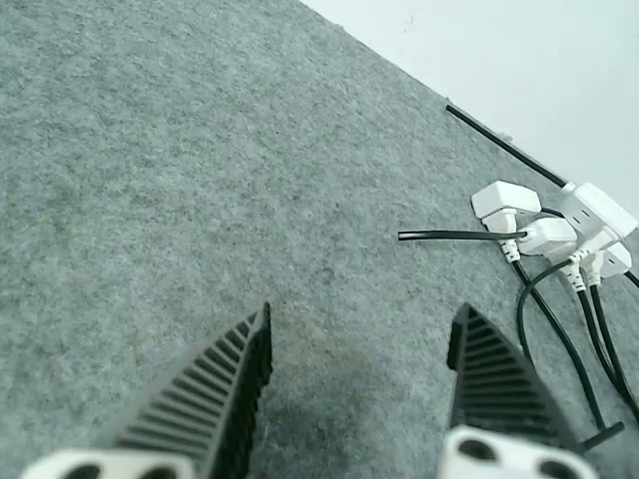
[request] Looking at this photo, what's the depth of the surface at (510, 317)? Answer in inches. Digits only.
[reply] 12.3
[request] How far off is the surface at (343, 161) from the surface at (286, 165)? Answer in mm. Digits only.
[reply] 51
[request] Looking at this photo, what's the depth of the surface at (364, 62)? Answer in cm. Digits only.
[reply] 40.4
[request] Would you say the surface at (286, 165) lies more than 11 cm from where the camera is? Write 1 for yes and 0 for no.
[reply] 1
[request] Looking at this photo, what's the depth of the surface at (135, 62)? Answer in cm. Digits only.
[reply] 25.9
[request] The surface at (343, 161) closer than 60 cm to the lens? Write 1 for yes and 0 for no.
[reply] 1
